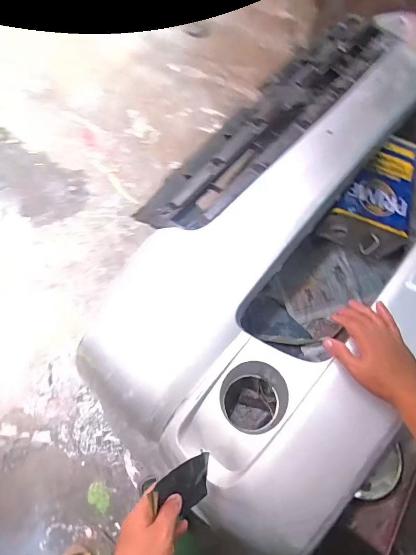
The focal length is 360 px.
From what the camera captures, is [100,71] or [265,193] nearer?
[265,193]

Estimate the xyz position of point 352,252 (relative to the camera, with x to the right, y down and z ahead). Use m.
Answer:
(0.326, -0.057, 0.817)

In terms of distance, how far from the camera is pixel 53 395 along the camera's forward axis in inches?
54.32

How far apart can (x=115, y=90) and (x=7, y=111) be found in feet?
1.938

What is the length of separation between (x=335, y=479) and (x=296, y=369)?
6.63 inches

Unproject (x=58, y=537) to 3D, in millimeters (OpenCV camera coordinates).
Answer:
(-502, 872, 1217)

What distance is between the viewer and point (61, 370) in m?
1.400

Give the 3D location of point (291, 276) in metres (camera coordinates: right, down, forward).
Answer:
(0.185, -0.003, 0.799)

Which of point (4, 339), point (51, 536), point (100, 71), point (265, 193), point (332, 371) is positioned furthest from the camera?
point (100, 71)

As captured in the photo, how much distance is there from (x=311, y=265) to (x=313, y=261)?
11mm

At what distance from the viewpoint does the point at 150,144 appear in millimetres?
1832

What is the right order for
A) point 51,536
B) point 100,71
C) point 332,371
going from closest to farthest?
point 332,371 → point 51,536 → point 100,71

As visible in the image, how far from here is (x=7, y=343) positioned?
1.455 m

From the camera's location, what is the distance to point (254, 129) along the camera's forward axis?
846 millimetres

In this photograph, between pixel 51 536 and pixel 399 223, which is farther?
pixel 51 536

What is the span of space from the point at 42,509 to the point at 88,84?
6.959ft

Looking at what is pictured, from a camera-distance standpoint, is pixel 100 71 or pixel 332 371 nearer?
pixel 332 371

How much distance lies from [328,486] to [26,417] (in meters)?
1.208

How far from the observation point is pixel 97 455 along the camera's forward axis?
1.307 meters

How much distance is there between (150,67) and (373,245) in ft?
6.133

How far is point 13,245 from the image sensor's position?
164.0 centimetres

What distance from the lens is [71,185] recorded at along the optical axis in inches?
69.15

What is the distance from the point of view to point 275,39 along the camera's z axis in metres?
2.199
